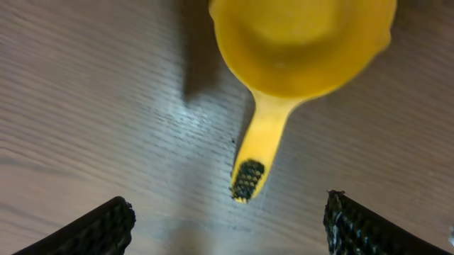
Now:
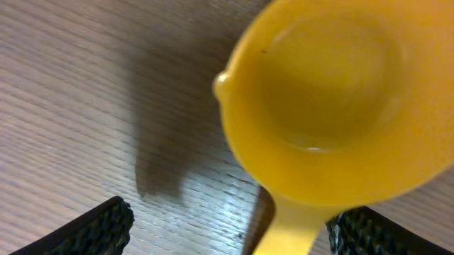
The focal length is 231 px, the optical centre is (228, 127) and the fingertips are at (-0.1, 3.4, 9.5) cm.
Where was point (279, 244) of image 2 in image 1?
[258, 135]
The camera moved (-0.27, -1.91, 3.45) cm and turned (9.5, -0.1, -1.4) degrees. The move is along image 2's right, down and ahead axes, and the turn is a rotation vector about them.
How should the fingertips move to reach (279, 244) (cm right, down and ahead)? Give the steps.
Same point in image 1: (258, 135)
Lens distortion: small
Corrected for the turn = (258, 135) rotated by (-9.5, 0.1, 1.4) degrees = (258, 175)
Disparity in y = 175 - 244 = -69 px
Pixels from centre = 175 - 127 = 48 px
Depth = (focal length * move down - pixels from centre * move ahead) / disparity = (231 * (-1.91) - 48 * 3.45) / (-69) = (-441.21 - 165.6) / (-69) = -606.81 / (-69) = 8.8 cm
Right of the camera = (x - centre x) * depth / focal length = (279 - 228) * 8.8 / 231 = 1.9 cm
Down from the camera = (y - centre y) * depth / focal length = (244 - 127) * 8.8 / 231 = 4.5 cm
Offset = (right, down, depth) - fingertips = (1.9, 4.5, 8.8) - (-0.1, 3.4, 9.5) = (2.0, 1.1, -0.7) cm
Between the fingers? maybe
